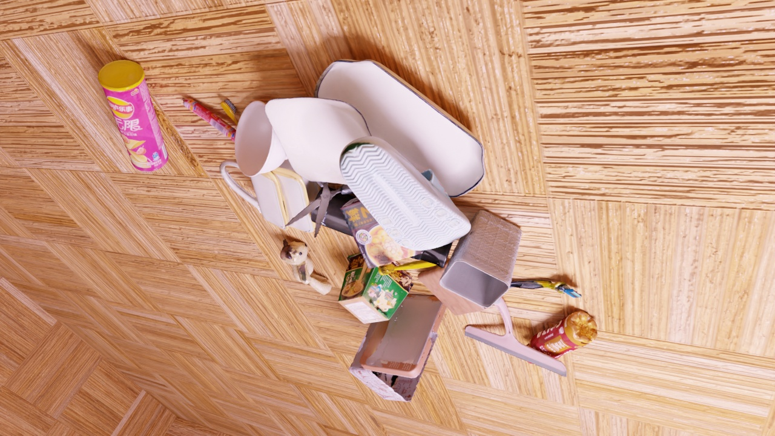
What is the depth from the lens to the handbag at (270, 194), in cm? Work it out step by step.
Edge pixels: (229, 160), (310, 232)
Real span across the view ≈ 19.2 cm
Span in pixels = sqrt((310 - 229)^2 + (232 - 160)^2) = 108 px
Focal length ≈ 560 px
Distance from the camera = focal length * real span / span in pixels = 560 * 19.2 / 108 = 99.6 cm
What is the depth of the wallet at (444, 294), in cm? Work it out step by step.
Edge pixels: (426, 269), (472, 312)
Real span across the view ≈ 11.8 cm
Span in pixels = sqrt((472 - 426)^2 + (312 - 269)^2) = 63 px
Distance from the camera = focal length * real span / span in pixels = 560 * 11.8 / 63 = 104.9 cm
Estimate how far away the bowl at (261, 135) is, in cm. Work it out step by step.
Edge pixels: (247, 105), (274, 169)
Real span across the view ≈ 11.1 cm
Span in pixels = sqrt((274 - 247)^2 + (169 - 105)^2) = 69 px
Distance from the camera = focal length * real span / span in pixels = 560 * 11.1 / 69 = 90.1 cm
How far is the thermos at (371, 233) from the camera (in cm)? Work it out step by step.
Edge pixels: (328, 206), (445, 264)
Real span across the view ≈ 22.4 cm
Span in pixels = sqrt((445 - 328)^2 + (264 - 206)^2) = 131 px
Distance from the camera = focal length * real span / span in pixels = 560 * 22.4 / 131 = 95.8 cm
